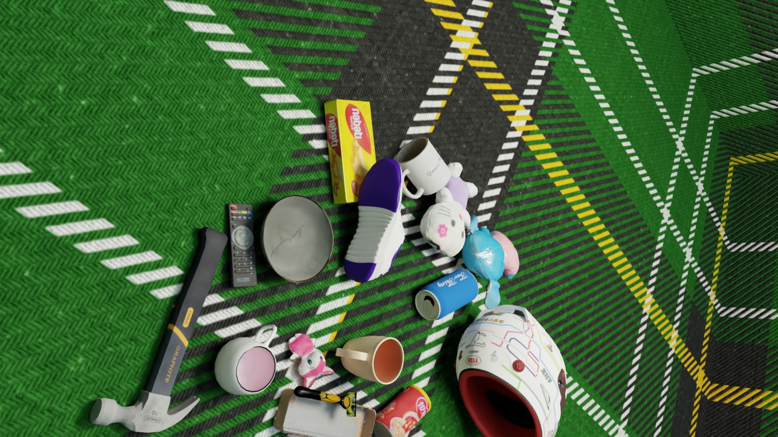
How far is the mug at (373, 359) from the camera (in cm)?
105.1
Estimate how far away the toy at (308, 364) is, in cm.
100.1
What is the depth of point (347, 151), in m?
1.08
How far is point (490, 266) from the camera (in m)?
1.29
